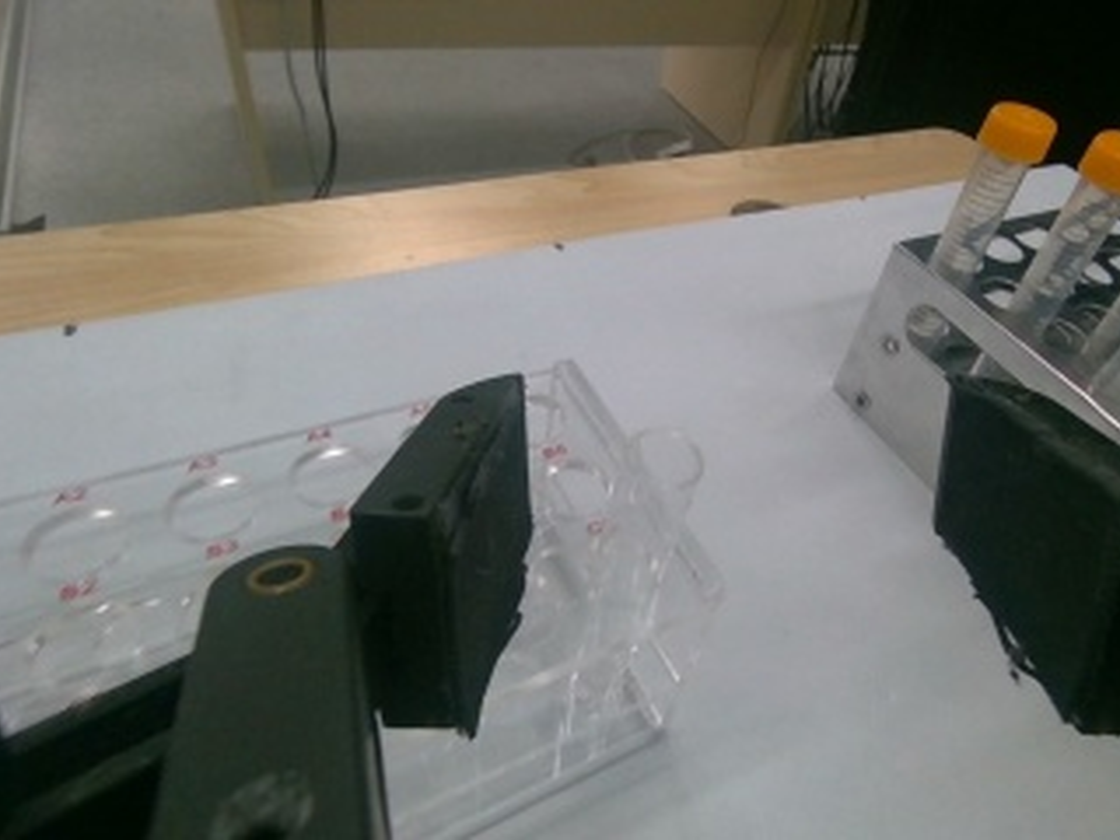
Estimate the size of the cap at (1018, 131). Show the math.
Actual size: about 2.2 cm
Edge pixels: (987, 116), (1049, 147)
Apparent size = sqrt((1049 - 987)^2 + (147 - 116)^2) = 69 px
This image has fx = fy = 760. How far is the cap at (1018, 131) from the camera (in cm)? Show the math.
Depth = focal length * actual size / apparent size = 760 * 2.2 / 69 = 24.2 cm
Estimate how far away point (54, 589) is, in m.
0.140
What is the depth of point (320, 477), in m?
0.168
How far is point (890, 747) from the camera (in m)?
0.219
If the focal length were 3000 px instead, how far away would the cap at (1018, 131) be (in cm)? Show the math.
Depth = focal length * actual size / apparent size = 3000 * 2.2 / 69 = 95.7 cm
